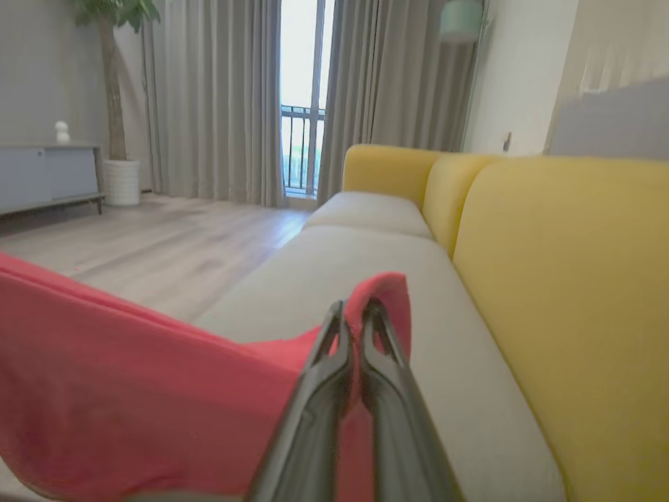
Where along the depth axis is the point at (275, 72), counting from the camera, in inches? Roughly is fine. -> About 130 in.
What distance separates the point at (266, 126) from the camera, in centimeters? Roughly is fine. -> About 342 cm.
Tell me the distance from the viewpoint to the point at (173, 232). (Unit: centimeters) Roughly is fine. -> About 238 cm.
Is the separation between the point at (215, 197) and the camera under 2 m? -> No.
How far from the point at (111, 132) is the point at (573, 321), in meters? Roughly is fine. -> About 3.34 m.
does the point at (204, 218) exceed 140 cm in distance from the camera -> Yes.
